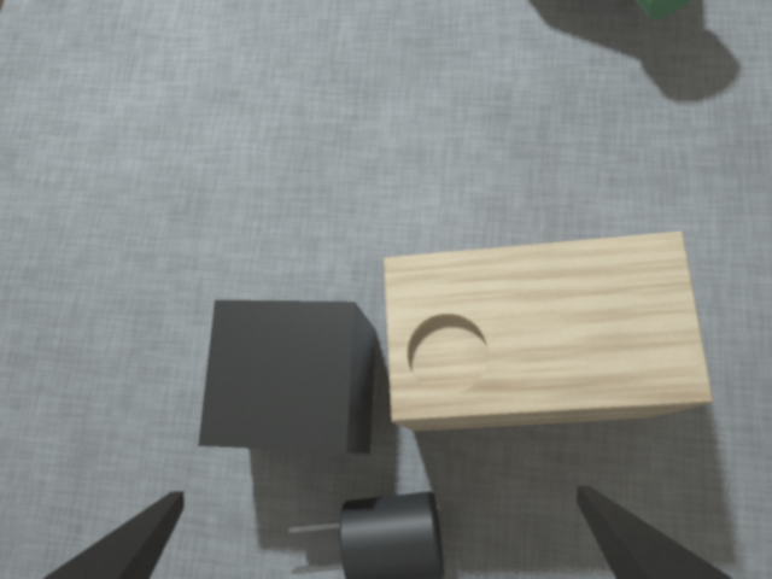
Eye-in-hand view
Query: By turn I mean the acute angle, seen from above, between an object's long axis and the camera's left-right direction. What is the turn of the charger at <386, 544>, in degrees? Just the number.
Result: 6
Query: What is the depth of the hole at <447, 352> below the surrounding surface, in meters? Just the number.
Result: 0.004
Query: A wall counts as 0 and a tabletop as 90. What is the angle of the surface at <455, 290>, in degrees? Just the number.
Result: 90
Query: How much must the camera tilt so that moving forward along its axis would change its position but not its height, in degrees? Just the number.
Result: 73
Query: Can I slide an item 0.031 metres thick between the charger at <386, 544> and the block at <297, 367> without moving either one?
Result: No
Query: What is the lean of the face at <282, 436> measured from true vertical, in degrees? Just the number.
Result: 90
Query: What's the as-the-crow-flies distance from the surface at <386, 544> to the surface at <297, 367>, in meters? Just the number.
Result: 0.061
